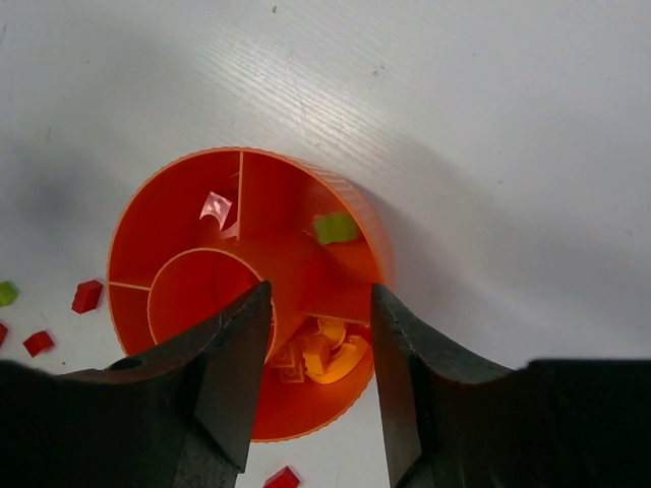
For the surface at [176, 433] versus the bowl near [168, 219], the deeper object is the bowl near [168, 219].
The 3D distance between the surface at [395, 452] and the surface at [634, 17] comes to 267 millimeters.
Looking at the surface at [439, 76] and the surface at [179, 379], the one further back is the surface at [439, 76].
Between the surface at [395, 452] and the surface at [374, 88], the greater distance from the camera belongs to the surface at [374, 88].
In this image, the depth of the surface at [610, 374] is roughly 33 millimeters.
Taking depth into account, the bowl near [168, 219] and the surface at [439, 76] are 185 millimeters apart.
